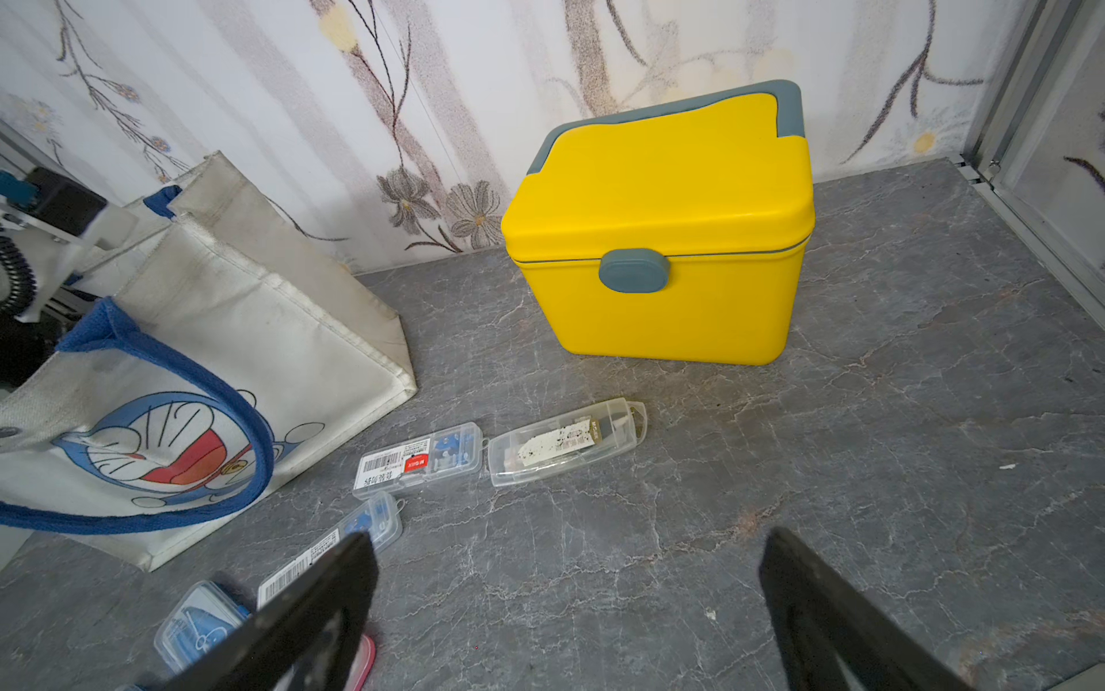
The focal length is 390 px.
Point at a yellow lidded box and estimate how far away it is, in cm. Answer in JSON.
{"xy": [658, 239], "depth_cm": 24.5}
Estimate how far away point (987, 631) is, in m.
0.198
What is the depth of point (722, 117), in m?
0.283
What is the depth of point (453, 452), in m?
0.355
